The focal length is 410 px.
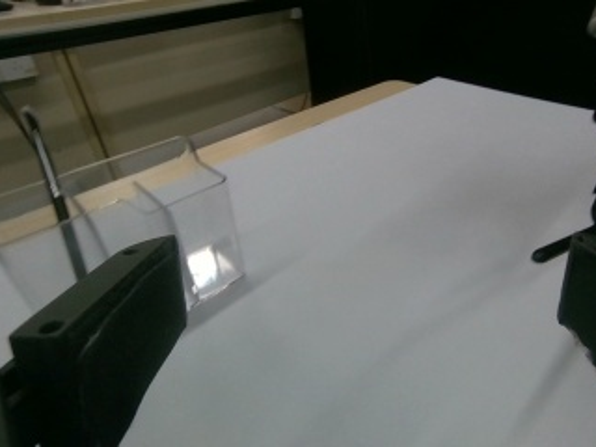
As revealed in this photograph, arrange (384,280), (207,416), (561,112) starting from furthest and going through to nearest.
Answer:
1. (561,112)
2. (384,280)
3. (207,416)

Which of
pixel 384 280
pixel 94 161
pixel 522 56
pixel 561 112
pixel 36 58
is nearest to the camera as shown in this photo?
pixel 384 280

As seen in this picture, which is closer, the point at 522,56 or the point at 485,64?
the point at 522,56

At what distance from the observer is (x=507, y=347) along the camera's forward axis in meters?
0.242

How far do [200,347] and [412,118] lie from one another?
0.426 metres

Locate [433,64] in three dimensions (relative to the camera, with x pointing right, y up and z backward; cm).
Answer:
(43.6, 51.3, -126.5)

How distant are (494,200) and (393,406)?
0.240 m

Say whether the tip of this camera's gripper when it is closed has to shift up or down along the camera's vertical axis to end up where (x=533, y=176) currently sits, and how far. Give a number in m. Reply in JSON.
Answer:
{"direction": "up", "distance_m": 0.057}

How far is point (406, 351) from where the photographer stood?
0.248 m

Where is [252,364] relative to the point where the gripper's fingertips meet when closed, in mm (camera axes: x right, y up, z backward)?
(-47, -80, -142)

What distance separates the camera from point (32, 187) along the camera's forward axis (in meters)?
0.253

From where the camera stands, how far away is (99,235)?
230 mm

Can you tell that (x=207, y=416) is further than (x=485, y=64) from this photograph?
No

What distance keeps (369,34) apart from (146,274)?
157.4cm

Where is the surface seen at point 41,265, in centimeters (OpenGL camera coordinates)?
(-13.1, -2.2, -21.8)

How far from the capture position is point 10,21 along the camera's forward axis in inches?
44.23

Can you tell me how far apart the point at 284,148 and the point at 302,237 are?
0.188 metres

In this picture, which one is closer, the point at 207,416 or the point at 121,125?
the point at 207,416

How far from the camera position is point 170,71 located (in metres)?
1.507

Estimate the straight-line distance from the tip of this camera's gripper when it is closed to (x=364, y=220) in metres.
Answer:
0.259

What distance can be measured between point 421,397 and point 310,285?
115mm

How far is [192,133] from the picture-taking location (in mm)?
1661

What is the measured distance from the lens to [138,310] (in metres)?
0.075

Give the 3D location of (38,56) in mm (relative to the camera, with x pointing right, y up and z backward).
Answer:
(-747, 482, -1228)

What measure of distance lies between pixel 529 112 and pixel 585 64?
20.58 inches

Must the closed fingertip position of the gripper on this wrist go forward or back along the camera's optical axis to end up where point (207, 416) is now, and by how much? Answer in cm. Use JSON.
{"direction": "forward", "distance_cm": 11.7}

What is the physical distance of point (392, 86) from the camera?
726mm
